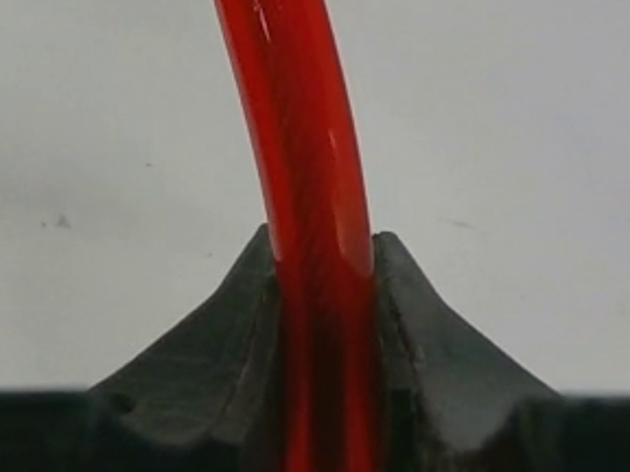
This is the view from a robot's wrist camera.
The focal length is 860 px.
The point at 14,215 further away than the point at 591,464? yes
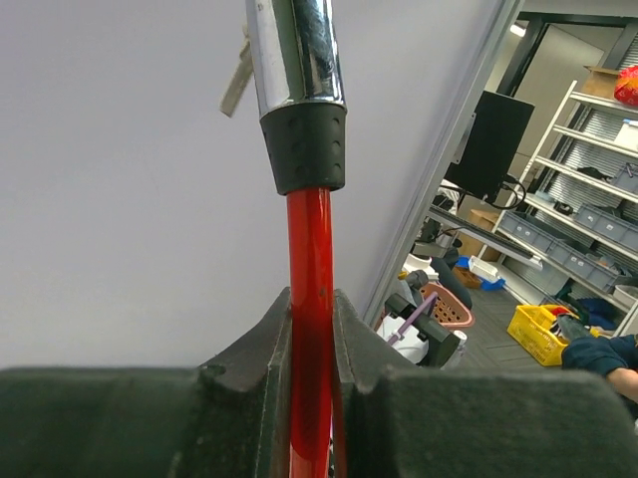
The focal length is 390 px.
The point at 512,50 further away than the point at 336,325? yes
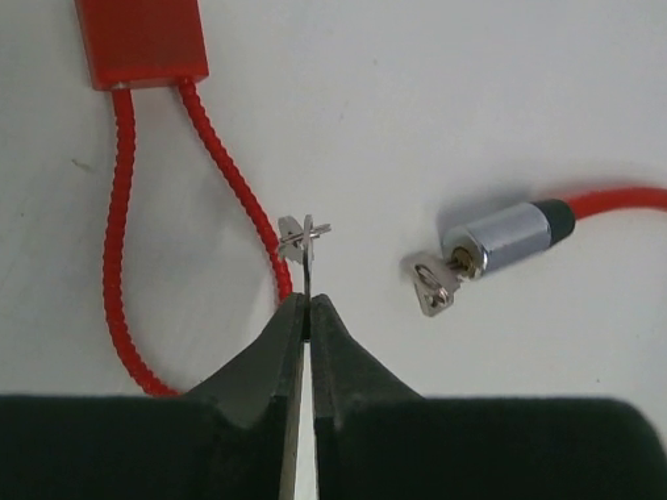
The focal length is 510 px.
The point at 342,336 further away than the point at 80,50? no
